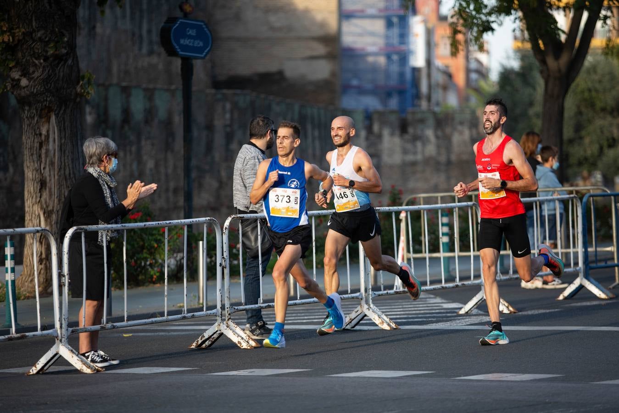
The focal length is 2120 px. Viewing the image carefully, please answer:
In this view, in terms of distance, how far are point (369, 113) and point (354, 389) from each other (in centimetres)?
6491

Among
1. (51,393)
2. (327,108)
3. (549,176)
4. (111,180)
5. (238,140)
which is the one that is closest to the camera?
(51,393)

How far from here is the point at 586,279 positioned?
2569cm

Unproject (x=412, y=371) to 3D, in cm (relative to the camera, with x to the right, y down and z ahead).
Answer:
(73, 118, 1513)

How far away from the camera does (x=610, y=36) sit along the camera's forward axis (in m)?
48.0

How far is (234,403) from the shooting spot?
12668 mm

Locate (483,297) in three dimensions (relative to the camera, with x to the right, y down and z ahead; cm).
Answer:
(192, 100, 2342)

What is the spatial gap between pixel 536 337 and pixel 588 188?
579 inches

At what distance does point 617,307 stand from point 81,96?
850 cm

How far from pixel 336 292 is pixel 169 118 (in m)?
30.9

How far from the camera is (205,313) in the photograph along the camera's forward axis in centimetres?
1850

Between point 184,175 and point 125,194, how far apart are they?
15258 mm

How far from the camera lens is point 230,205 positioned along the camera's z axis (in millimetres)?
56238

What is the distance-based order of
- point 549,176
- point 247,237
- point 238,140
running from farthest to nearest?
point 238,140 > point 549,176 > point 247,237

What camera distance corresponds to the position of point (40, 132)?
27779 mm

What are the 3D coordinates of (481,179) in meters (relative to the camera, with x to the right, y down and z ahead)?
(1.48, -0.24, 18.32)

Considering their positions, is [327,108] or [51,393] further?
[327,108]

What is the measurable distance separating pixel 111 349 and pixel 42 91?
8.72 meters

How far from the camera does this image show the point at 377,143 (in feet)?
252

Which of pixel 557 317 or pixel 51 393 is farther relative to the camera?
pixel 557 317

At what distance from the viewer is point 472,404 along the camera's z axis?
12.2 metres

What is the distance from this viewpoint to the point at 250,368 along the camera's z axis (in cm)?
1592
